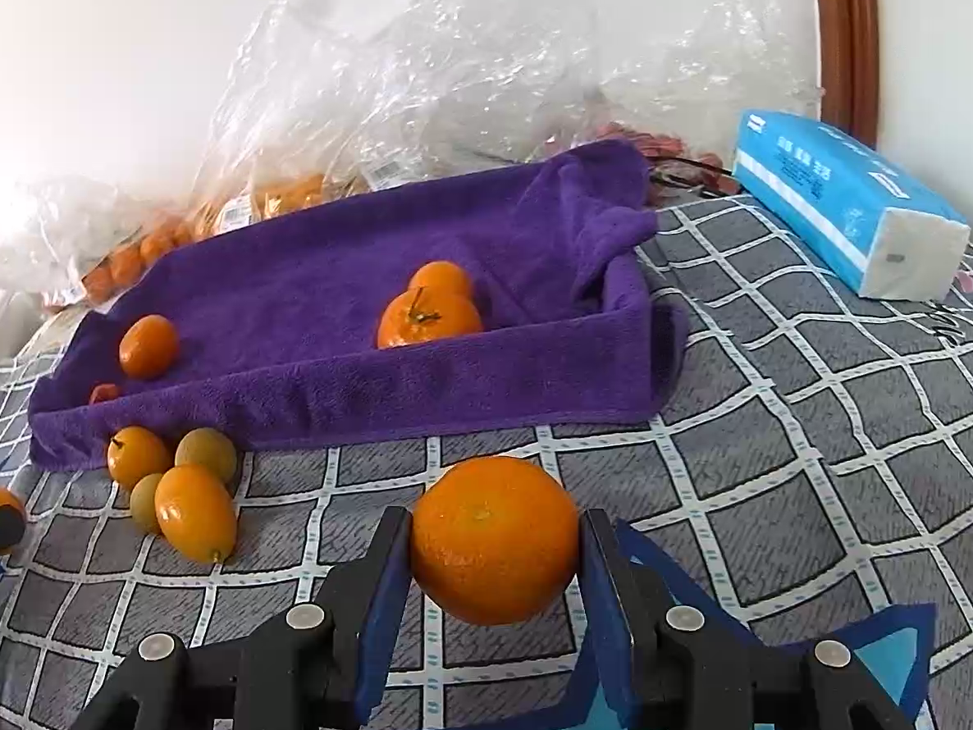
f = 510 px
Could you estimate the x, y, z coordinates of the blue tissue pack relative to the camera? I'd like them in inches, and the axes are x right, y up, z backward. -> 7.1, 3.2, -7.1
